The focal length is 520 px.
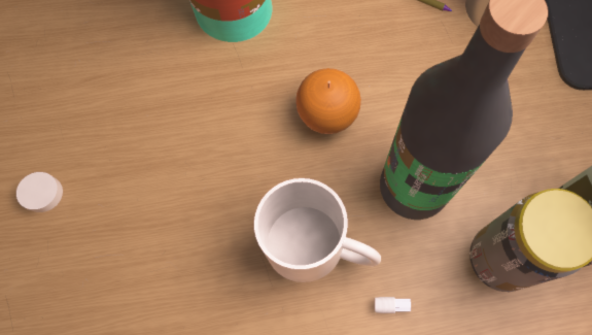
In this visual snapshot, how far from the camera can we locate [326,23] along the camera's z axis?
0.610 meters

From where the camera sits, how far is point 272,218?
1.674 feet

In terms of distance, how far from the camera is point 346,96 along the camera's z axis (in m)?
0.515

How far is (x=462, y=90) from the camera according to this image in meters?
0.317

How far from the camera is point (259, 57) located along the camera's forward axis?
599 mm

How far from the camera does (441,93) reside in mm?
332

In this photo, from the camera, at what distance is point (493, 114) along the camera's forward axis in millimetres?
328

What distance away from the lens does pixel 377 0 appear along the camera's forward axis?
0.618 m
